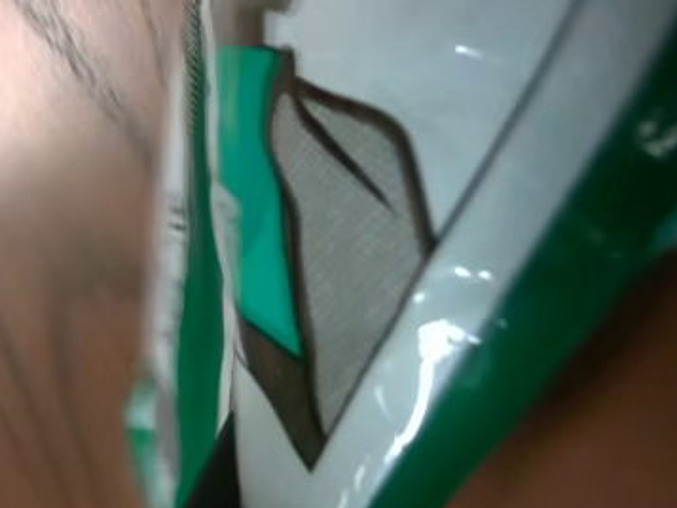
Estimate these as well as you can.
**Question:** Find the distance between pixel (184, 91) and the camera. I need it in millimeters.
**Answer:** about 156 mm

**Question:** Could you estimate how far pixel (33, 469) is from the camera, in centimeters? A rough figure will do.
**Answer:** about 21 cm

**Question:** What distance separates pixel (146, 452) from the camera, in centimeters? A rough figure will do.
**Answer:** about 20 cm

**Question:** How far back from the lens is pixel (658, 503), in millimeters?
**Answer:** about 210 mm

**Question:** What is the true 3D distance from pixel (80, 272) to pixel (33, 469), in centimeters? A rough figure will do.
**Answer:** about 8 cm

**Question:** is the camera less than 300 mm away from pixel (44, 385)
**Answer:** yep

